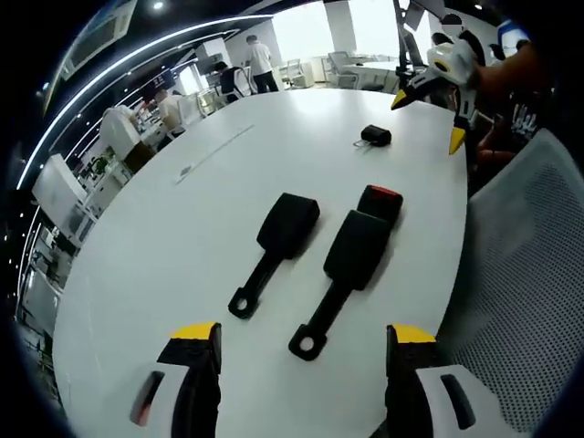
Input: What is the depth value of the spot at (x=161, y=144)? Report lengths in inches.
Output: 74.0 inches.
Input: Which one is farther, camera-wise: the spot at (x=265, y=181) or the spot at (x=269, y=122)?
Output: The spot at (x=269, y=122).
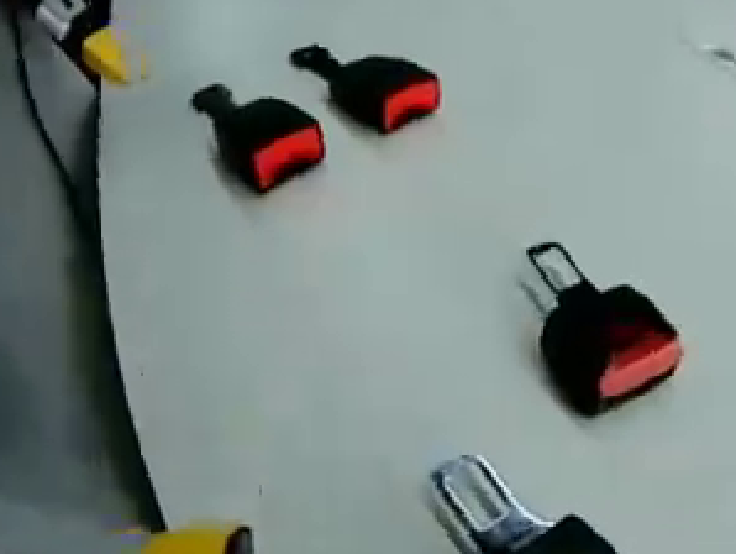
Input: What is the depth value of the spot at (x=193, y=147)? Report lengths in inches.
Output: 17.8 inches.
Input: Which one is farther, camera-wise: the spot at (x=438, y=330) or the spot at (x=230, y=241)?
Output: The spot at (x=230, y=241).
